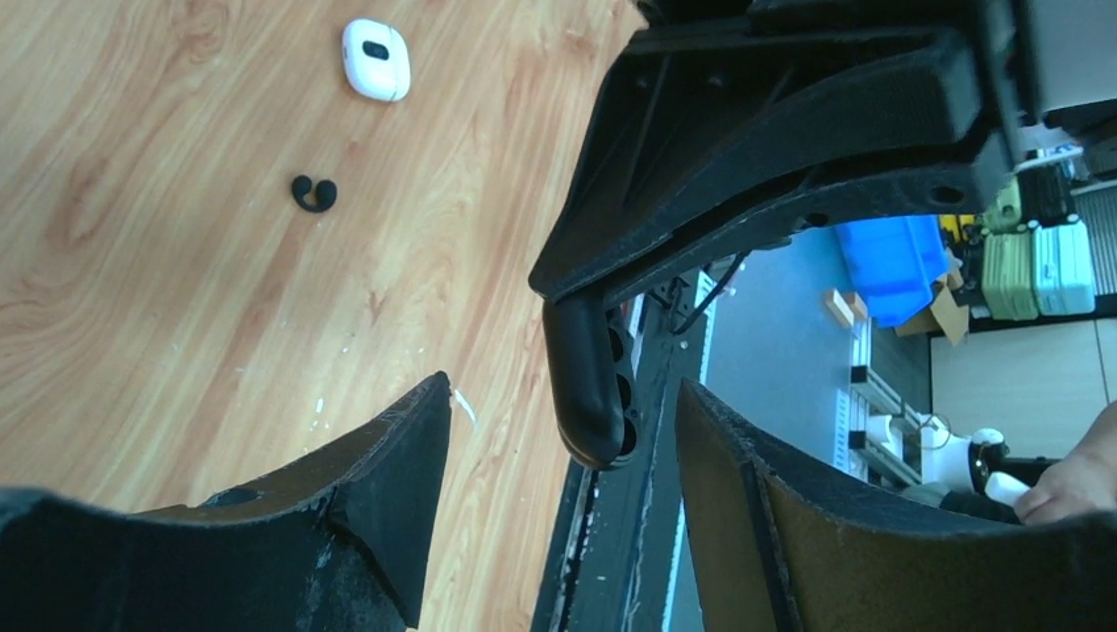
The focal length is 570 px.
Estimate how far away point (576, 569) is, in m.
0.47
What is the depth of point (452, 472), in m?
0.41
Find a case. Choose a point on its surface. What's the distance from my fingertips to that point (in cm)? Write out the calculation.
Where the fingertips would meet: at (563, 388), depth ≈ 14.9 cm
Case: at (1061, 244), depth ≈ 330.9 cm
Forward = object depth - fingertip depth = 330.9 - 14.9 = 316.0 cm
Right of the fingertips ≈ 289.3 cm
Down from the fingertips ≈ -47.2 cm
Straight-line distance = √(forward² + right² + down²) = √(316.0² + 289.3² + (-47.2)²) = 431.0 cm
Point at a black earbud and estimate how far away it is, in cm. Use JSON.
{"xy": [300, 184], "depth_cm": 35.7}
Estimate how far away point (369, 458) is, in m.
0.09
